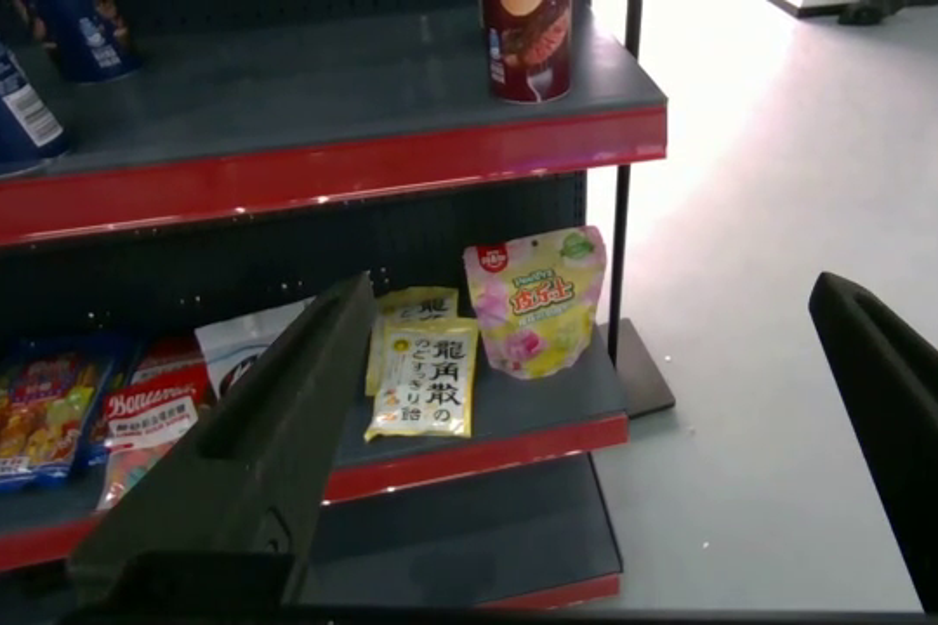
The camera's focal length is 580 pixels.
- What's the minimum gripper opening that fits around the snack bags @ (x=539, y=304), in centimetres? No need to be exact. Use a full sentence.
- To fit around the snack bags @ (x=539, y=304), the fingers should spread 16 centimetres.
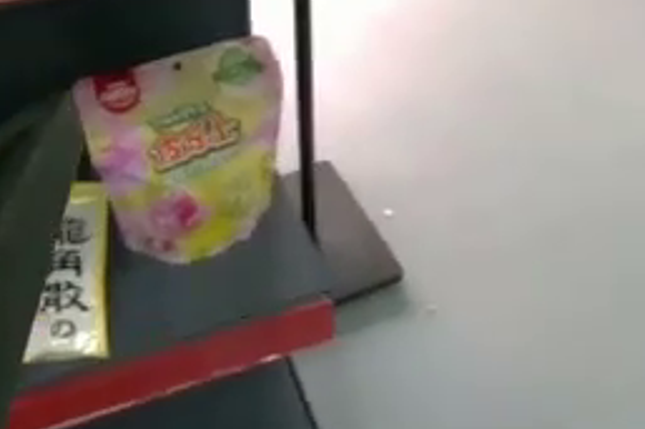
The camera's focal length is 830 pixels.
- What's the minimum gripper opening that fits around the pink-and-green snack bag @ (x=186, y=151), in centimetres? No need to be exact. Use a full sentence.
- To fit around the pink-and-green snack bag @ (x=186, y=151), the fingers should spread 16 centimetres.
